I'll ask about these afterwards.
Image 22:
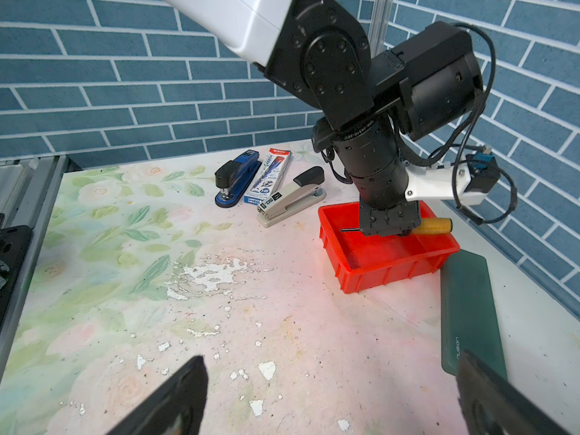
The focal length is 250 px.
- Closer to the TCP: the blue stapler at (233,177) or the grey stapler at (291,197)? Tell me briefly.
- the grey stapler
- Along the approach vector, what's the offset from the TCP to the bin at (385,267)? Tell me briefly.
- About 22.5 centimetres along the axis.
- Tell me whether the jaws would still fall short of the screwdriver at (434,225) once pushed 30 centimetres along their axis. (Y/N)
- N.
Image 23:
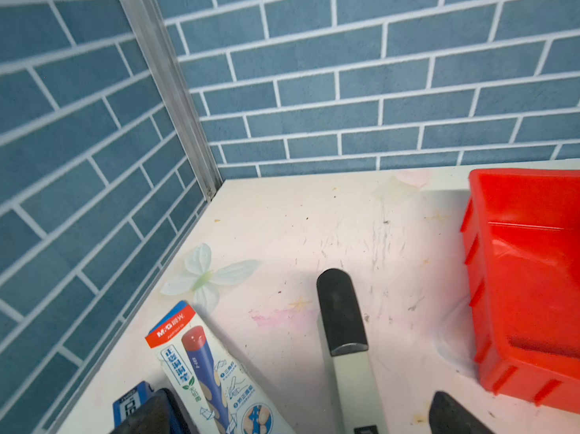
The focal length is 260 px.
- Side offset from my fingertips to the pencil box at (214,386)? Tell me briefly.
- That's 6.4 centimetres to the left.
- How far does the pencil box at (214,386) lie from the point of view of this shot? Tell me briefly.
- The depth is 20.7 centimetres.
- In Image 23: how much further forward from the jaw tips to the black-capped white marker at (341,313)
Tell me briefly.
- 8.2 centimetres from the fingertips.
